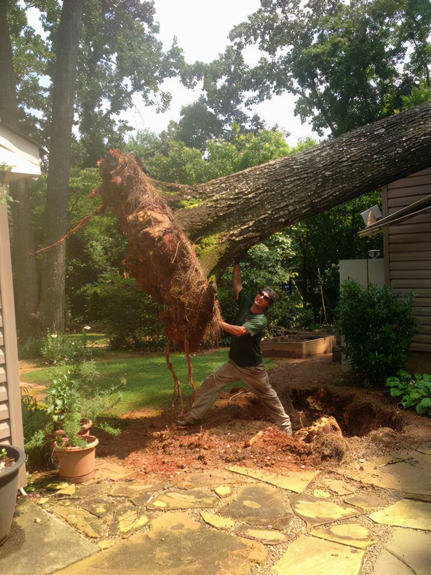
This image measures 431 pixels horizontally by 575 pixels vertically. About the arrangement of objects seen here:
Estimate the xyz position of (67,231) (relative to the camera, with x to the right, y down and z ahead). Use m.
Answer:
(-4.86, -1.85, 15.45)

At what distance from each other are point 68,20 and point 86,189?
19.4 feet

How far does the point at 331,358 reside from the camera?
10.3 m

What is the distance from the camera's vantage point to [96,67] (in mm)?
29469

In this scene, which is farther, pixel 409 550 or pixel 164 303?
pixel 164 303

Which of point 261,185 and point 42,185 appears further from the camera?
point 42,185

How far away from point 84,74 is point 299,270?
66.6 feet

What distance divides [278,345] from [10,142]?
26.7ft

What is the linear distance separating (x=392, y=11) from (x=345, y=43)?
8.52 ft

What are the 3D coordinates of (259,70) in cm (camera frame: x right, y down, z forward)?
(291, -1439, 3117)

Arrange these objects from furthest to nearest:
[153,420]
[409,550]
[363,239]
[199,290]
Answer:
[363,239] > [153,420] > [199,290] > [409,550]

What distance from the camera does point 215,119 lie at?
3812cm

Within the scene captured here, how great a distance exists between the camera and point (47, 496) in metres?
4.16

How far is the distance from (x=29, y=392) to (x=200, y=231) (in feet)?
14.9

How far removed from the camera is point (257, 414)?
21.9ft

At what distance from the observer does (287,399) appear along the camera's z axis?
7.47 metres

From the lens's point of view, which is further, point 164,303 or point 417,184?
point 417,184

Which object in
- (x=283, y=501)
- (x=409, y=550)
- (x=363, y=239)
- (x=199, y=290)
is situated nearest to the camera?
(x=409, y=550)

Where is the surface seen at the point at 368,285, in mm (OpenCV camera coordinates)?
(2566, -28, 7875)

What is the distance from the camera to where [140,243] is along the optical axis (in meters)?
4.82

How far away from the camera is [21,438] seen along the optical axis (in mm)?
4250

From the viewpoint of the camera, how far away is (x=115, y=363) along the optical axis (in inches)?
415

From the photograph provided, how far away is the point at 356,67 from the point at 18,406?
2291 cm
